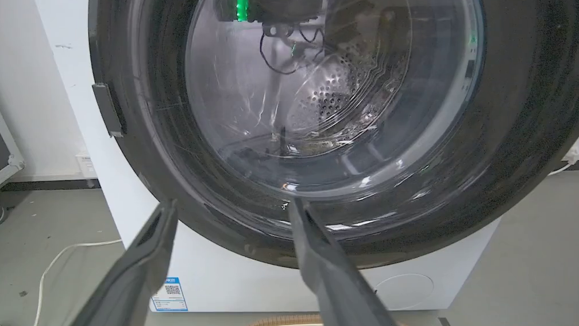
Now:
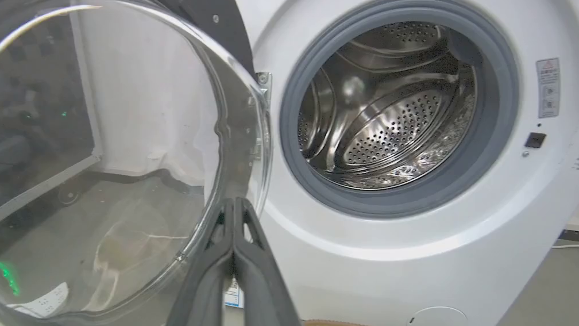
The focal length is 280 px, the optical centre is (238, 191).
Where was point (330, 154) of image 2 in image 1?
[272, 121]
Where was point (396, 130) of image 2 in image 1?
[337, 83]
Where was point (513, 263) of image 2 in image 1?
hidden
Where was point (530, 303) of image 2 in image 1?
[497, 248]
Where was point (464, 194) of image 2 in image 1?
[412, 147]
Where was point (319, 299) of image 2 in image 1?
[271, 289]
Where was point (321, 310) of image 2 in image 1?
[277, 300]
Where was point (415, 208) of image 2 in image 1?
[358, 172]
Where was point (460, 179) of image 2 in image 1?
[404, 129]
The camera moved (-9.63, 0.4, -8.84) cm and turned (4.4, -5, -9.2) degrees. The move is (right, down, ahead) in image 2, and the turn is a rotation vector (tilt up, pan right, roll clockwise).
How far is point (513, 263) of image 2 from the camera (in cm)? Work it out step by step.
Same point in image 1: hidden, so can't triangulate
Estimated depth ≈ 45.4 cm
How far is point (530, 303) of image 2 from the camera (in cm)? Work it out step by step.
Same point in image 1: (497, 248)
Lens distortion: too large to triangulate
Estimated depth ≈ 69.7 cm
